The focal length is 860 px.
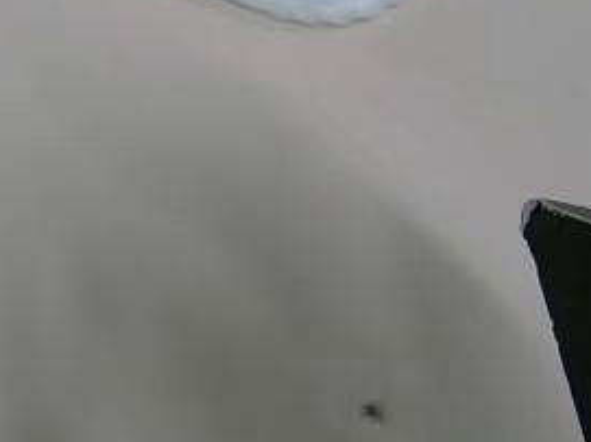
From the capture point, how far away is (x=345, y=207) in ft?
0.580

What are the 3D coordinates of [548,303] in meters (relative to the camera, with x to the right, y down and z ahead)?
(0.029, 0.010, 0.106)

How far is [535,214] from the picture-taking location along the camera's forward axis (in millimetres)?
110

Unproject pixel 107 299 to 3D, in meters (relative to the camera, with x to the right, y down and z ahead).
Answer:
(-0.037, 0.016, 0.170)

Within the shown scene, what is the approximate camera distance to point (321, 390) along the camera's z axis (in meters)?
0.159

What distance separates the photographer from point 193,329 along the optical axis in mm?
167

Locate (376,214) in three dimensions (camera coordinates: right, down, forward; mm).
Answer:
(15, -1, 175)

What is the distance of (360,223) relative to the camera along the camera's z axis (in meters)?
0.175

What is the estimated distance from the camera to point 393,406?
15.5 centimetres

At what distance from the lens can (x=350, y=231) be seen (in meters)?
0.174

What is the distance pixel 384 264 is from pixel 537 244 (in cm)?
6.1

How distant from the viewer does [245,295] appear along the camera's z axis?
16.9cm

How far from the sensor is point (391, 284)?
0.167m
